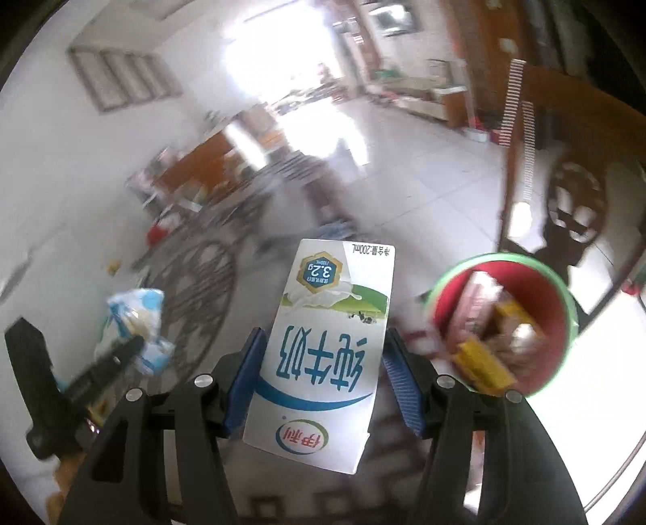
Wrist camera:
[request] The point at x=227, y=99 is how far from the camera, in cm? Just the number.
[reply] 251.9
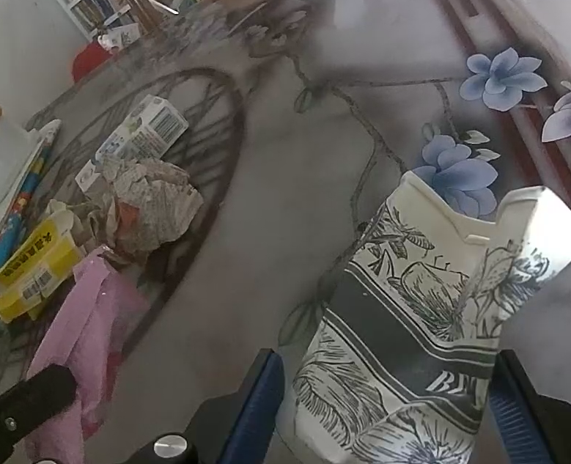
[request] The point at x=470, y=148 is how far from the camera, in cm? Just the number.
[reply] 22.9
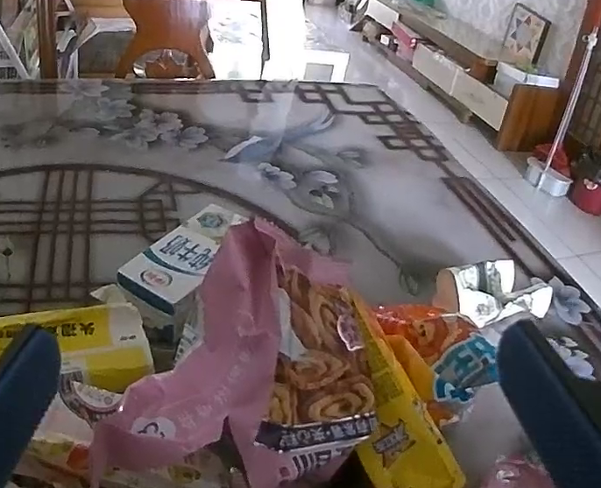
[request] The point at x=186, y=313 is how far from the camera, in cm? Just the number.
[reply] 33.5
